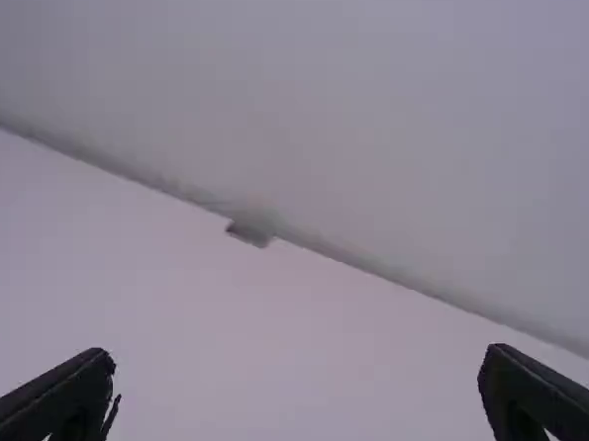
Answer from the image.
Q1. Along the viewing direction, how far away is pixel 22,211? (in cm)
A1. 52.1 cm

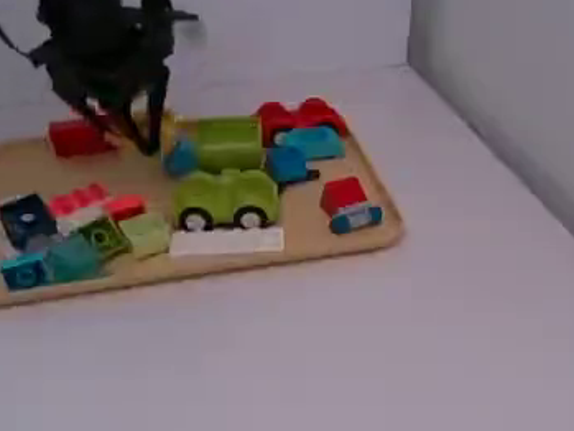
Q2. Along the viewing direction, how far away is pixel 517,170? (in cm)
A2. 69.7 cm

